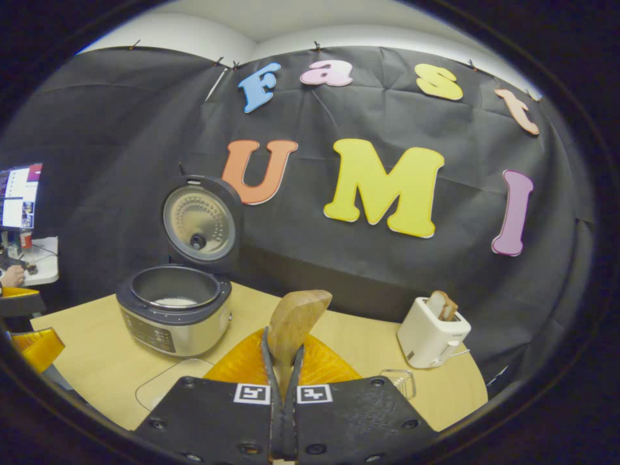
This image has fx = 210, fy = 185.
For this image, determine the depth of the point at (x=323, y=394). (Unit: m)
Maybe 0.058 m.
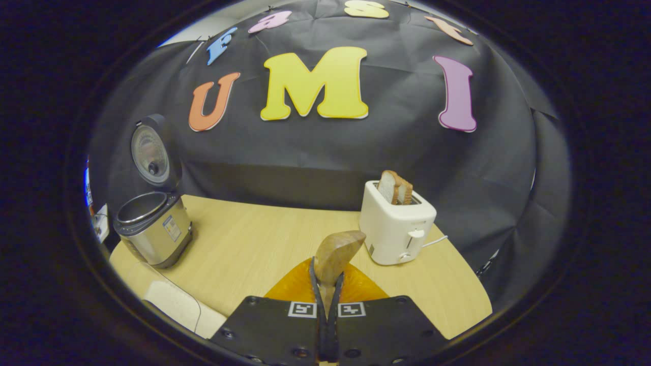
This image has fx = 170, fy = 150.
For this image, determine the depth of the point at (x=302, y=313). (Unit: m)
Maybe 0.061 m.
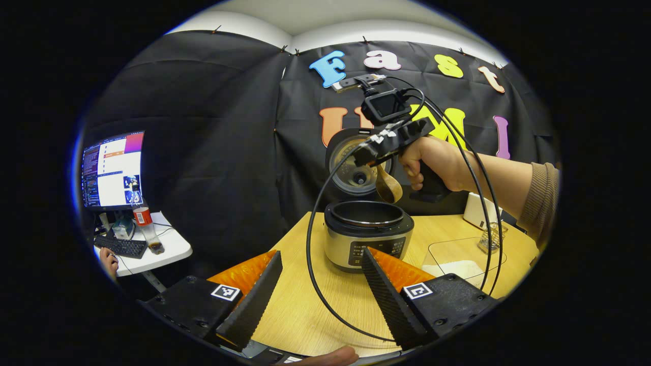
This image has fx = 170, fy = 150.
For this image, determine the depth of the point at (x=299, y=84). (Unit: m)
Maybe 0.829 m.
